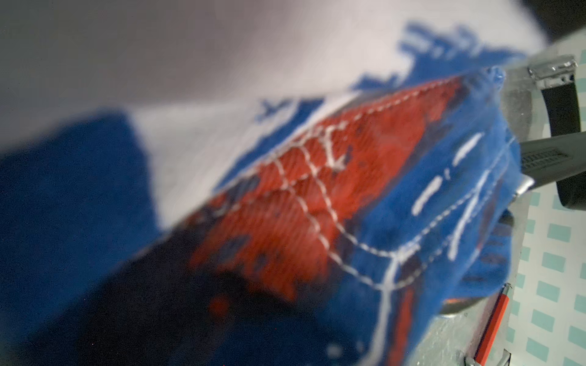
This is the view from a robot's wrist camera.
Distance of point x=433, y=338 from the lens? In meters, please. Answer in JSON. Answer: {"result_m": 0.202}
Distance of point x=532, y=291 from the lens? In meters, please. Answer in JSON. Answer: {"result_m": 0.478}
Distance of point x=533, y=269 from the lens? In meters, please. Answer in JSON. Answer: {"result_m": 0.475}
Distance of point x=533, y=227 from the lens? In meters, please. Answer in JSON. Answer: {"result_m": 0.453}
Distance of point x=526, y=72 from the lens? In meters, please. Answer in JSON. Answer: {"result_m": 0.232}
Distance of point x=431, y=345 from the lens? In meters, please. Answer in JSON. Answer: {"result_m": 0.201}
